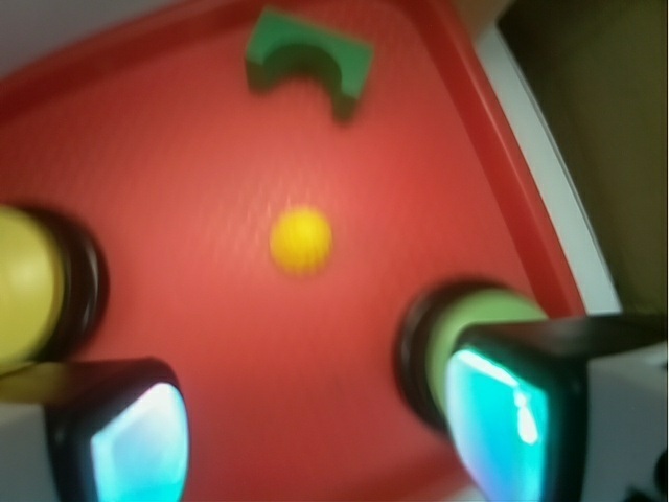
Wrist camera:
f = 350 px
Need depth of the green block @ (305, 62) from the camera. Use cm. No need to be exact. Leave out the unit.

18

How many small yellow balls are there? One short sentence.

There is one small yellow ball.

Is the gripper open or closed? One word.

Open

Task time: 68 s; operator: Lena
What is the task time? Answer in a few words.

68 seconds

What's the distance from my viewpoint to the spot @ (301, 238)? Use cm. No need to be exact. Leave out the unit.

16

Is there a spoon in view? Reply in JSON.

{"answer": "no"}

